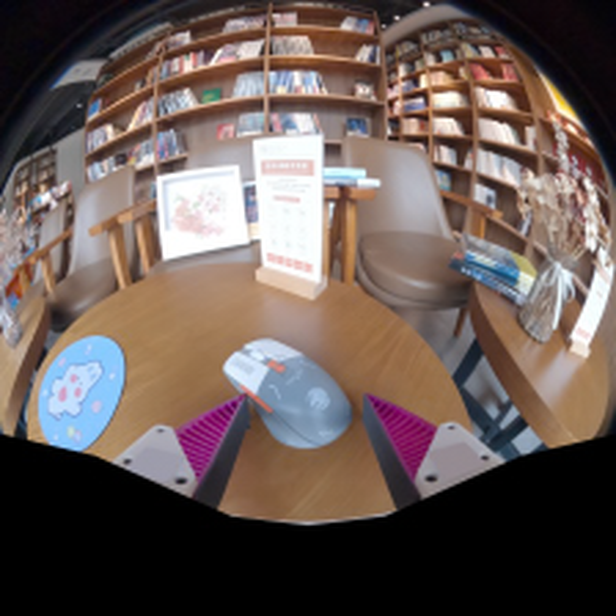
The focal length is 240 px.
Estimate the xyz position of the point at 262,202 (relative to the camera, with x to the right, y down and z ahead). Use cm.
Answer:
(-6.3, -14.5, 30.8)

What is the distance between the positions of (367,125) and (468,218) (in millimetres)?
1262

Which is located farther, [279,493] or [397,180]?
[397,180]

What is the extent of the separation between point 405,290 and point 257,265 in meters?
0.39

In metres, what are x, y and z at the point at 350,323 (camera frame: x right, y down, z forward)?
(0.052, 0.020, 0.293)

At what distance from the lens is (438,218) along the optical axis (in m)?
0.90

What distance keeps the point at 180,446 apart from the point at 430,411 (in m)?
0.20

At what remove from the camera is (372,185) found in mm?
570

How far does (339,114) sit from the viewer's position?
145.4 cm

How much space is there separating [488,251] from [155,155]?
6.669ft

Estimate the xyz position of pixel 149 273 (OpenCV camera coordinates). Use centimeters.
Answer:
(-48.0, -10.1, 61.1)

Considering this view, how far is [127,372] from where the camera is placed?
21.2cm

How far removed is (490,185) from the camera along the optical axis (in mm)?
1538

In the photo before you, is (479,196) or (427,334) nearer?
(427,334)

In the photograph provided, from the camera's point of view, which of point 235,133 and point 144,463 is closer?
point 144,463

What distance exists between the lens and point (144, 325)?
0.28 metres

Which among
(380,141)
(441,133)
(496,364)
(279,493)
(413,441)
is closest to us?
(413,441)

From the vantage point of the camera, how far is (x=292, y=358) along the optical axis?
8.14 inches

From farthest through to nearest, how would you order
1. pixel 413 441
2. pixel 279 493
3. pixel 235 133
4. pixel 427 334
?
1. pixel 235 133
2. pixel 427 334
3. pixel 279 493
4. pixel 413 441

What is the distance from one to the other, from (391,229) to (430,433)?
0.92 m

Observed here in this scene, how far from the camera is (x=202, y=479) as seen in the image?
2.55 inches

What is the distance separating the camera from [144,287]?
1.193 feet

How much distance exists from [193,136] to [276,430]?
215.2cm
